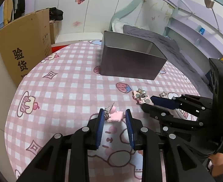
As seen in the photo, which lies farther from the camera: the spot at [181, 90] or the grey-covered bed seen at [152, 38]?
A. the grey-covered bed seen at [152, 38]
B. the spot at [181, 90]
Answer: A
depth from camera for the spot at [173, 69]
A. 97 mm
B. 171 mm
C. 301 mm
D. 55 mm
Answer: C
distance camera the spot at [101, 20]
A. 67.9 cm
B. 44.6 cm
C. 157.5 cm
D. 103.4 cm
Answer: D
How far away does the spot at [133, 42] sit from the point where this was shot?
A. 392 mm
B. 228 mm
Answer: B
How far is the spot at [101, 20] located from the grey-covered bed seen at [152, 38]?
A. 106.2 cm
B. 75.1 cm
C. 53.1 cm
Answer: B
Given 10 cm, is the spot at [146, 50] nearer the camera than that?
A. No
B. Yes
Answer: A
